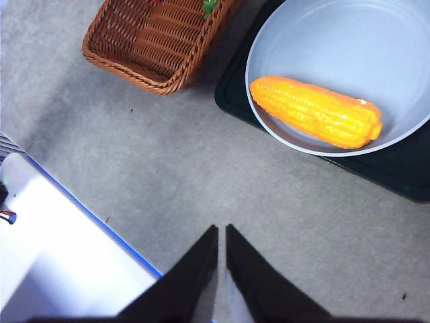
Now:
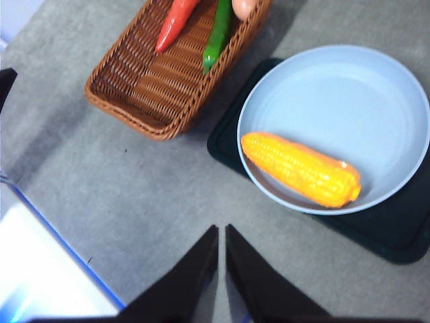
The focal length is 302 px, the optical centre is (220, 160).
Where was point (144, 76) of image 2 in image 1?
[142, 29]
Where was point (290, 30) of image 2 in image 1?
out of view
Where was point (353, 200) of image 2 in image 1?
[374, 138]
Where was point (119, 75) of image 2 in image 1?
[117, 30]
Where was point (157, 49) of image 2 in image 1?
out of view
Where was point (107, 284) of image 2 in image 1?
[126, 241]
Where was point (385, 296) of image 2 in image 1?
[409, 235]
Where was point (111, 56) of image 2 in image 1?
[106, 10]
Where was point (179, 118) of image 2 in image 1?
[182, 68]
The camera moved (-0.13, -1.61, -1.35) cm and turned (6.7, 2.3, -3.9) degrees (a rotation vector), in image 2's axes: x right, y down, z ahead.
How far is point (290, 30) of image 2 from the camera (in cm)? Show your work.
Match in image 1: out of view, so can't triangulate
Depth: about 43.7 cm
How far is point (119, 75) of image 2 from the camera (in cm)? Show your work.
Match in image 1: (117, 30)
Lens distortion: small
Without the rotation = (117, 30) rotated by (-6.7, -2.3, 3.9) degrees = (116, 62)
Parallax in y = 62 - 75 = -13 px
Pixels from centre = 62 - 160 = -98 px
Depth = (focal length * move down - pixels from centre * move ahead) / parallax = (302 * (-1.61) - (-98) * (-1.35)) / (-13) = (-486.22 - 132.3) / (-13) = -618.52 / (-13) = 47.6 cm
